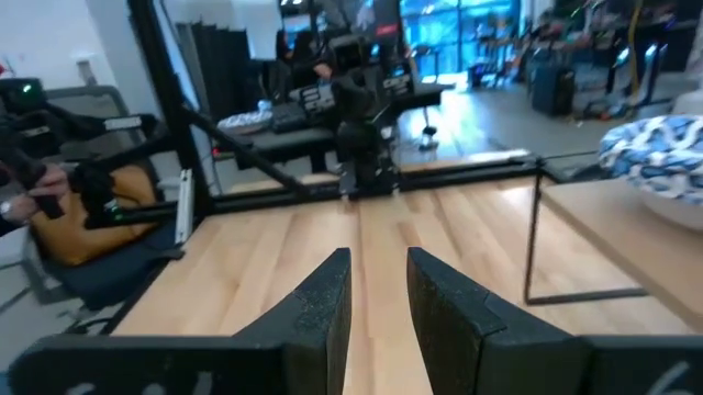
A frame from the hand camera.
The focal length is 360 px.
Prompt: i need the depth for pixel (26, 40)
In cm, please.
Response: 268.7

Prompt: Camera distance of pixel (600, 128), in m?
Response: 3.500

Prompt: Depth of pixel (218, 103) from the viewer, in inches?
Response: 169.3

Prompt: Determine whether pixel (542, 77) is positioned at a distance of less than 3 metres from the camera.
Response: No

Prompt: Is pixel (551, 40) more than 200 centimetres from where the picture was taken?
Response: Yes

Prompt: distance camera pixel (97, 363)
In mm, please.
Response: 36

